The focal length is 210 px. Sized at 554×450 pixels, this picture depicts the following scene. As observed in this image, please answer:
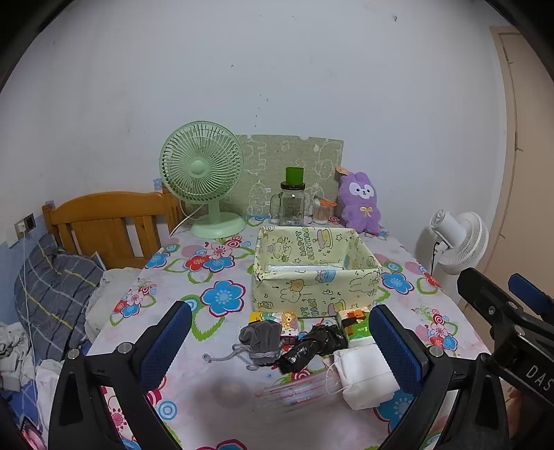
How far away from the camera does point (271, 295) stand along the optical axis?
29.6cm

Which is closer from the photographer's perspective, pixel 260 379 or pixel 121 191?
pixel 260 379

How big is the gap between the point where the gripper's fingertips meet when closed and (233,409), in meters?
0.182

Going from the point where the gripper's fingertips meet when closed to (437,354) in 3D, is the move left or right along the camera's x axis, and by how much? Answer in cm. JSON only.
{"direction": "right", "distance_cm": 6.2}

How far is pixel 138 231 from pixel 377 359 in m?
0.871

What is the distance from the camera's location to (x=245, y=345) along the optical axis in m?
0.251

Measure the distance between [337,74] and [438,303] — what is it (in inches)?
28.78

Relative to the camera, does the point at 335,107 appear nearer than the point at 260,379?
No

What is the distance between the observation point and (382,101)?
22.57 inches

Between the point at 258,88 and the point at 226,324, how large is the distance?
0.669 meters

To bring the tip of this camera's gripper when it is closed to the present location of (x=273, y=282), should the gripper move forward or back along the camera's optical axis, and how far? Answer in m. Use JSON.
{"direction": "forward", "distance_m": 0.156}

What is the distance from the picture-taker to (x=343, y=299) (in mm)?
312

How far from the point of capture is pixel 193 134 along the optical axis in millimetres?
419

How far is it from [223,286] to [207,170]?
10.51 inches

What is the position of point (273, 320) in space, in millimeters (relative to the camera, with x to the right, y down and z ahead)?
(-9, 114, 298)

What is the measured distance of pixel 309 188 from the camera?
28.44 inches

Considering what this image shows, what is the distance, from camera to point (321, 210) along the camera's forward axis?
0.669 m

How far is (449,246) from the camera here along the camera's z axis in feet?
2.176

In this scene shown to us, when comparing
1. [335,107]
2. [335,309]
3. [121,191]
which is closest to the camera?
[335,309]

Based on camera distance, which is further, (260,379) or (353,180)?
(353,180)

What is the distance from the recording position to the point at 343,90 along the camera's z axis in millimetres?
561

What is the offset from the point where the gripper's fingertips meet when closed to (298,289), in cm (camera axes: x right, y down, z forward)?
(2.8, 3.3, 16.6)

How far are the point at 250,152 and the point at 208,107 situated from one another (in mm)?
220

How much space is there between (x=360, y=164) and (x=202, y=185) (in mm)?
539

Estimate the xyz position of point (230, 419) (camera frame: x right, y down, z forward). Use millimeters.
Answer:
(-57, 205, 178)

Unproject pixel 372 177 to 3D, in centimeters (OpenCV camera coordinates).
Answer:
(34.3, -23.8, 70.9)

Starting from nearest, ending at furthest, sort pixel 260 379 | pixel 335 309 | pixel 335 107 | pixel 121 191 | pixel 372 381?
pixel 372 381 → pixel 260 379 → pixel 335 309 → pixel 335 107 → pixel 121 191
